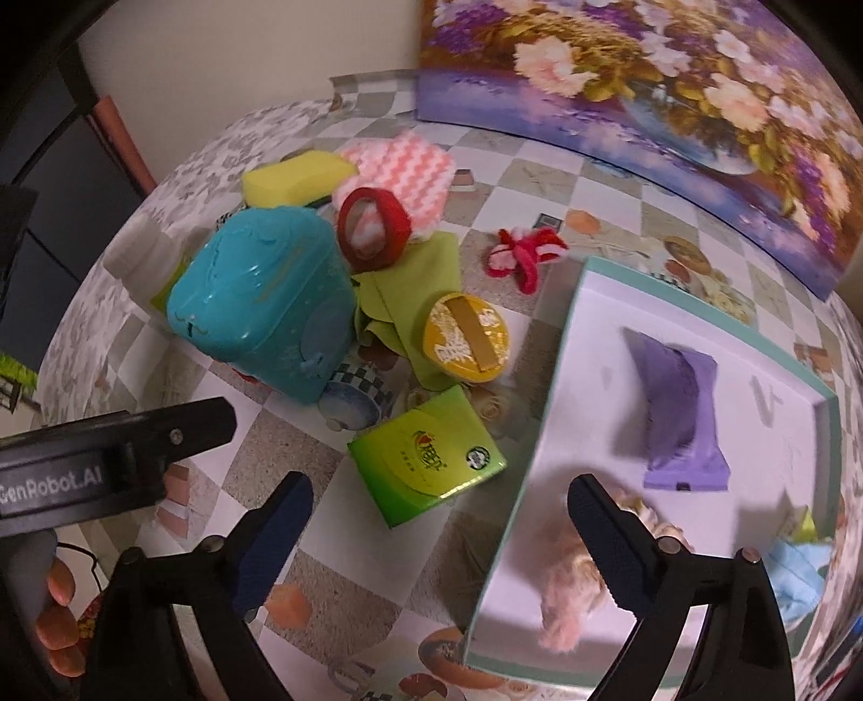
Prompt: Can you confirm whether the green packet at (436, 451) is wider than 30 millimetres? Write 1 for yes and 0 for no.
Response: 1

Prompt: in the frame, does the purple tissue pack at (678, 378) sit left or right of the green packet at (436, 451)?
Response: Right.

